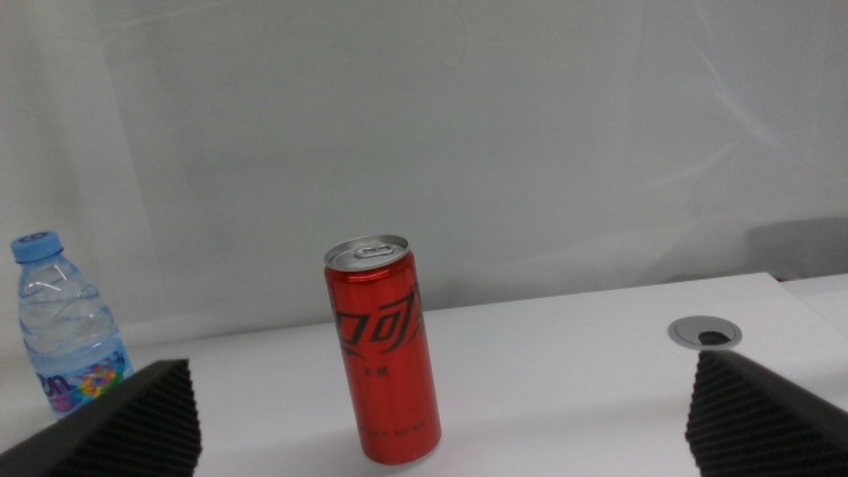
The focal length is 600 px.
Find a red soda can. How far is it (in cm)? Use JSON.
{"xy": [369, 272], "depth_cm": 34.6}
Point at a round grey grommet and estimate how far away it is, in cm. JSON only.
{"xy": [696, 331], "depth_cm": 50.0}
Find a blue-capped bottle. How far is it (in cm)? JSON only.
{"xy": [72, 337], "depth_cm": 45.6}
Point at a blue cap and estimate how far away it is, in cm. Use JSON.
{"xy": [33, 247], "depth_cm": 43.9}
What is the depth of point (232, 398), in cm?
50.4
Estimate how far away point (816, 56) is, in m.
0.572
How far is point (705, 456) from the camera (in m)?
0.114
